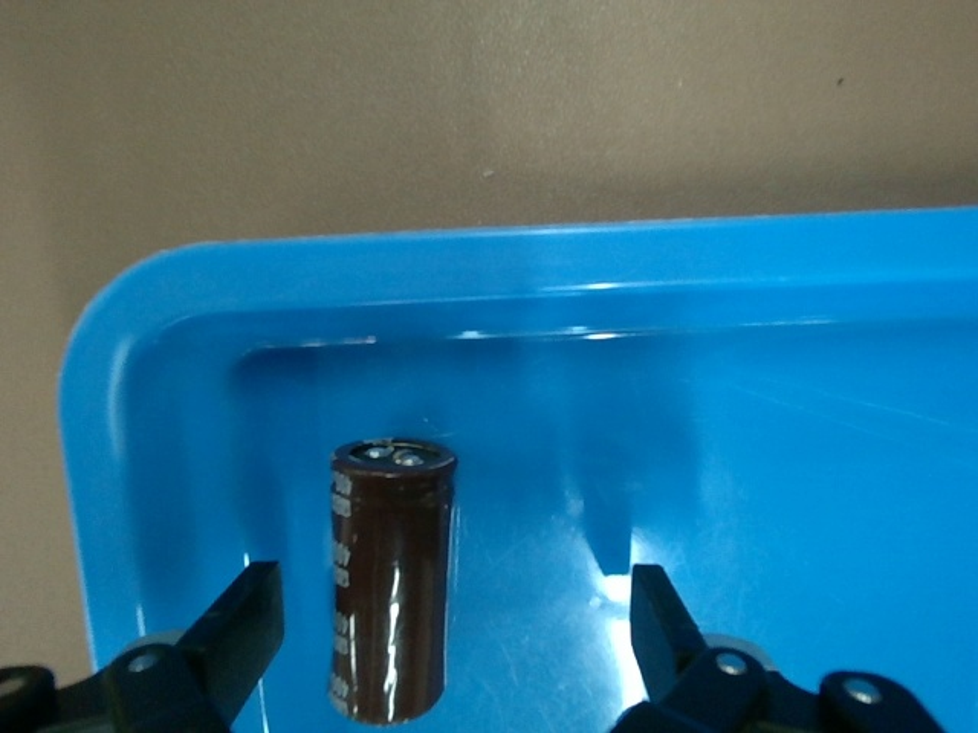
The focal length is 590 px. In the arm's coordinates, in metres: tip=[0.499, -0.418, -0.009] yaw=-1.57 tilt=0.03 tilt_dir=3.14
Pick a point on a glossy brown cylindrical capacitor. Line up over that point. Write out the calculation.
Glossy brown cylindrical capacitor: pixel (391, 481)
Going straight down, the gripper lands at: (456, 596)
Offset right in the picture ~ -0.011 m
Offset up in the picture ~ 0.042 m
Picture right, in the arm's axes = (cos(yaw), sin(yaw)) = (cos(-1.57), sin(-1.57)) = (0.001, -1.000)
Picture up, in the arm's axes = (-sin(yaw), cos(yaw)) = (1.000, 0.001)
Move = offset right * picture right + offset up * picture up = -0.011 * (0.001, -1.000) + 0.042 * (1.000, 0.001) = (0.042, 0.011) m
Target = tip + move = (0.499, -0.418) + (0.042, 0.011) = (0.541, -0.407) m
Length of the move = sqrt(0.042**2 + 0.011**2) = 0.043 m
Lined up before moving (within 0.02 m)? 0.043 >= 0.02, so no
